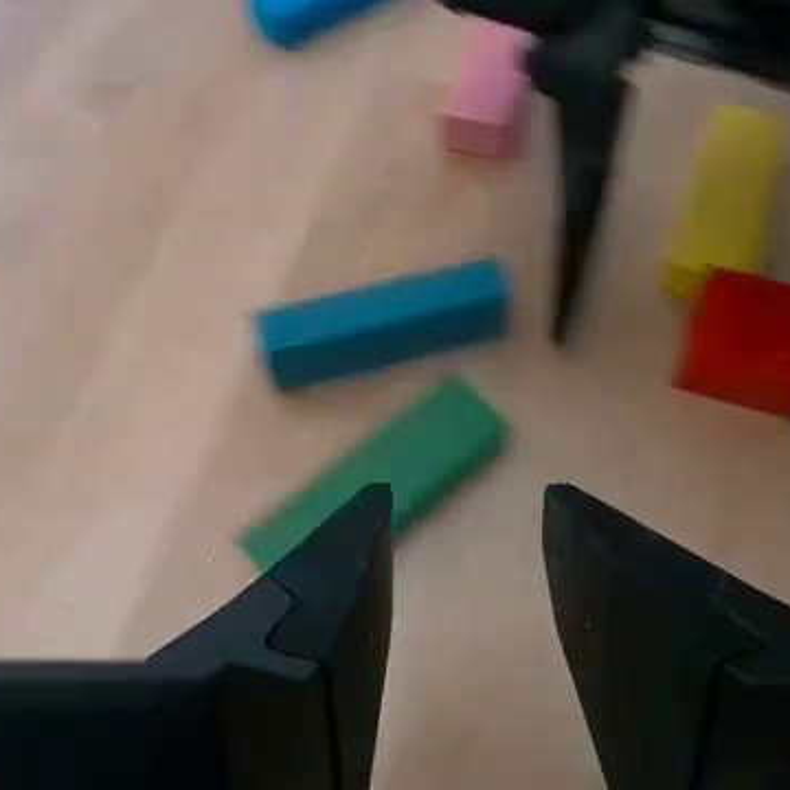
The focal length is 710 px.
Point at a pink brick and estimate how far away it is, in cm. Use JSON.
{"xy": [490, 99], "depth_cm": 24.8}
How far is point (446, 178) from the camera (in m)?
0.251
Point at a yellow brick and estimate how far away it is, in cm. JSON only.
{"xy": [725, 198], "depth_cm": 22.4}
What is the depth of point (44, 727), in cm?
3.5
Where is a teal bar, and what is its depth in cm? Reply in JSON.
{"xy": [382, 323], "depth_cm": 19.9}
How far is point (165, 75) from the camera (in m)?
0.284
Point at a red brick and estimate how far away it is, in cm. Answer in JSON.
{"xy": [749, 347], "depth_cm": 19.3}
